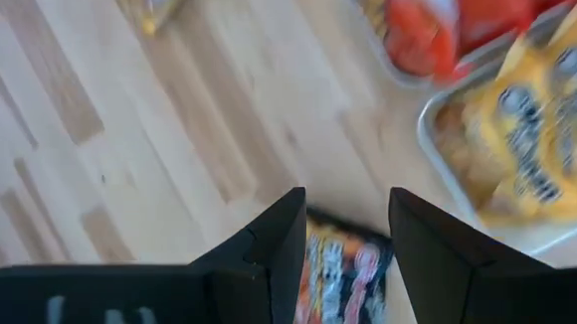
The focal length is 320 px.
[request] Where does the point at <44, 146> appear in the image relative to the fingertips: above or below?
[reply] above
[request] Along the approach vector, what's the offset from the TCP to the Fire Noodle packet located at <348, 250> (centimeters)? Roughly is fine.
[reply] 15
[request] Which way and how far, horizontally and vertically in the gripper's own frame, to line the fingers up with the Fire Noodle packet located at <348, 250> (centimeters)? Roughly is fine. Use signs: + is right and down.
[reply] [2, 14]
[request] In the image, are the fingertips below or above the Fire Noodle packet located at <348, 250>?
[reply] above
